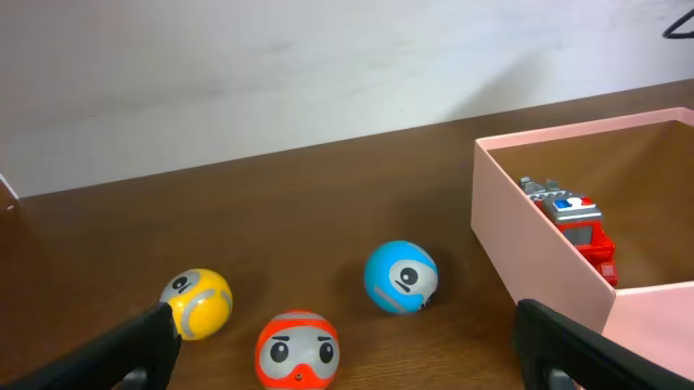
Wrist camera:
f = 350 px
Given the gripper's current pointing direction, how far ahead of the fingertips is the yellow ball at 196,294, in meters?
0.143 meters
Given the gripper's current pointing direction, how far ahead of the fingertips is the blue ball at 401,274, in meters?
0.140 meters
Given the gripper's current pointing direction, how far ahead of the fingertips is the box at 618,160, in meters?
0.244 meters
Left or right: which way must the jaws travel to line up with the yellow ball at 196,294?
left
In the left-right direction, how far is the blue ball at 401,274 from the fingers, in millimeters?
right: 40 millimeters
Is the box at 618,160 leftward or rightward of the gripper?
right
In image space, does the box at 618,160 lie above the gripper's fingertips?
yes
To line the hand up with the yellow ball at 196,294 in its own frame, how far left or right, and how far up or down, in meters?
left: 0.119 meters; down: 0.119 meters
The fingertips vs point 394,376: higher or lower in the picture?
higher
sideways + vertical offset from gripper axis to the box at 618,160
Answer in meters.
right: 0.258 meters; down: 0.044 meters
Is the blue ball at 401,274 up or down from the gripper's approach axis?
down
